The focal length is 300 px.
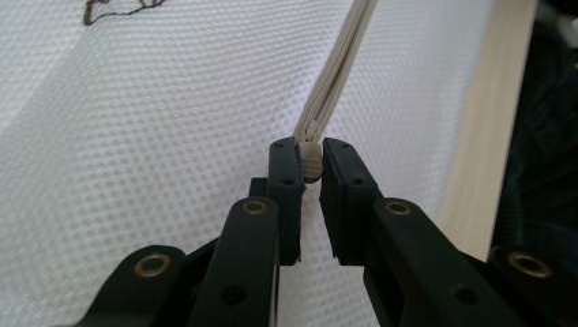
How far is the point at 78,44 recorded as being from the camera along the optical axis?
0.14m

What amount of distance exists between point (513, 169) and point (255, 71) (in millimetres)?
176

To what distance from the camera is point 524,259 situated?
6.0cm

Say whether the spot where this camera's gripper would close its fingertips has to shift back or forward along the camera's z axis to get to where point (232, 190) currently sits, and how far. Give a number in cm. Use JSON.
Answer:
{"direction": "forward", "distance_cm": 2.6}

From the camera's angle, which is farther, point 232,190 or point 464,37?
point 464,37

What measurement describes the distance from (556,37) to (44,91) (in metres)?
0.34

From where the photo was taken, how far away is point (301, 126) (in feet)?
0.47

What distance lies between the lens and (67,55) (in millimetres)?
135

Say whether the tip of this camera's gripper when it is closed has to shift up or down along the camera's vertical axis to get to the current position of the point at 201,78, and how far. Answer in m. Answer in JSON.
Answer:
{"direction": "up", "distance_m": 0.045}

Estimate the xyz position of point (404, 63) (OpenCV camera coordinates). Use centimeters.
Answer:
(7.1, -6.2, 18.2)

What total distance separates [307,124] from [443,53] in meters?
0.12

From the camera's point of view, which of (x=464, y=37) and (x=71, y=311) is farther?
(x=464, y=37)

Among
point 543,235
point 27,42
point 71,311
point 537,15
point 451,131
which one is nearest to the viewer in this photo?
point 71,311

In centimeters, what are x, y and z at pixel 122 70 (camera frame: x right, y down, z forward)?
(-7.9, -4.4, 13.9)

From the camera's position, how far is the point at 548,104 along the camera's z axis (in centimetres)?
23.3

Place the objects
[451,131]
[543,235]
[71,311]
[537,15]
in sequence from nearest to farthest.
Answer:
1. [71,311]
2. [451,131]
3. [543,235]
4. [537,15]

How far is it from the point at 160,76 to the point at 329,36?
0.318 feet

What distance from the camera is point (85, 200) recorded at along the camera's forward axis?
0.12m

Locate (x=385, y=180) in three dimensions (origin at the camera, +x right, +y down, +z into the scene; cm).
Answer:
(5.1, 0.9, 15.7)

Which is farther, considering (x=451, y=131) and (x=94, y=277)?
(x=451, y=131)

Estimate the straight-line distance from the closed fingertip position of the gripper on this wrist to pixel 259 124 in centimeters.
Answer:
4.9

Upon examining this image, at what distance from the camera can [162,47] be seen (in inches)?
5.79

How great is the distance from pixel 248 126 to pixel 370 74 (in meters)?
0.08

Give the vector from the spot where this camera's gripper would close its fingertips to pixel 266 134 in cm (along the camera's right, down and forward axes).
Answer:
(-2.1, -1.7, 3.6)

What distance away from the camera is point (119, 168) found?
12.9cm

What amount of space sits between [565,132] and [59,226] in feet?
1.09

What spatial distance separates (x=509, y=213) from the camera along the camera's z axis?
0.17 meters
